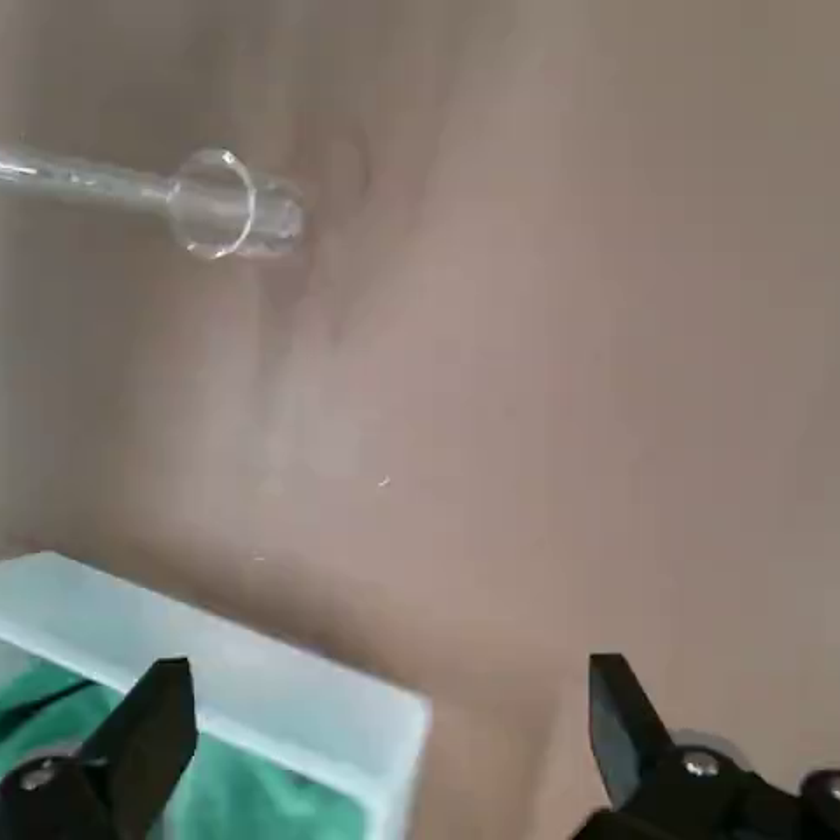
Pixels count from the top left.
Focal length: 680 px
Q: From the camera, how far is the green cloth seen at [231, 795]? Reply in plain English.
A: The depth at the green cloth is 0.387 m.
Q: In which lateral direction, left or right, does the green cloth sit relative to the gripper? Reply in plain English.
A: The green cloth lies to the gripper's left.
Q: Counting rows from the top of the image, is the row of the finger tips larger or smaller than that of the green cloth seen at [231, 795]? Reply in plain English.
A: The row number is smaller for the finger tips.
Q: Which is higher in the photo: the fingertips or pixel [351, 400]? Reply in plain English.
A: In the photo, pixel [351, 400] appears higher than the fingertips.
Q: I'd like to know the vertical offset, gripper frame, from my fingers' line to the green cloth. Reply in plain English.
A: In the wrist camera image, the vertical offset of the green cloth from the gripper's pointing line is 0.186 m down.
